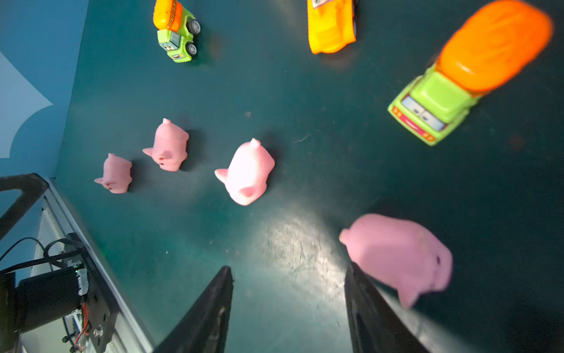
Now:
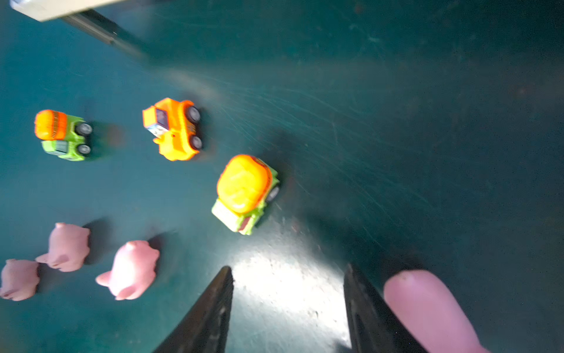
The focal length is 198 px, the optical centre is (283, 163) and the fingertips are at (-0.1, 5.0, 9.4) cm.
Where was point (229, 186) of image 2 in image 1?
[480, 41]
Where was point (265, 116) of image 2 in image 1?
out of view
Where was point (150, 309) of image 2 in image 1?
[254, 221]
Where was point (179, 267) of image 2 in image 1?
[299, 181]
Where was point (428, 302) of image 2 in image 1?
out of view
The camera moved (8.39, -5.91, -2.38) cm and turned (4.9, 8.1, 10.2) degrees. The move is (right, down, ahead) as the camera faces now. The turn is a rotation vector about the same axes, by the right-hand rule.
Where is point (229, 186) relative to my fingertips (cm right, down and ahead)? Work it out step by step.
In image 1: (480, 41)
Lens distortion: small
Corrected for the turn = (480, 41) rotated by (-4.9, -8.1, -10.2) degrees = (405, 49)
Parallax in x = 405 − 229 = 176 px
Pixels from centre = 405 − 283 = 122 px
Depth = (focal length × move right − pixels from centre × move ahead) / parallax = (198 × 8.39 − 122 × (-2.38)) / 176 = (1661.22 − (-290.36)) / 176 = 1951.58 / 176 = 11.1 cm
Right of the camera = (x − centre x) × depth / focal length = (229 − 283) × 11.1 / 198 = -3.0 cm
Down from the camera = (y − centre y) × depth / focal length = (186 − 163) × 11.1 / 198 = 1.3 cm
Offset = (right, down, depth) − fingertips = (-3.0, 1.3, 11.1) − (-0.1, 5.0, 9.4) = (-2.9, -3.7, 1.7) cm
Between the fingers? no
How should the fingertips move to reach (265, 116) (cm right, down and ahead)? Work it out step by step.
In image 1: out of view, so can't triangulate
Depth by eye ≈ 14.7 cm
Right of the camera ≈ -1.3 cm
Down from the camera ≈ -3.2 cm
Offset = (right, down, depth) − fingertips = (-1.3, -3.2, 14.7) − (-0.1, 5.0, 9.4) = (-1.2, -8.2, 5.3) cm
Between the fingers? no
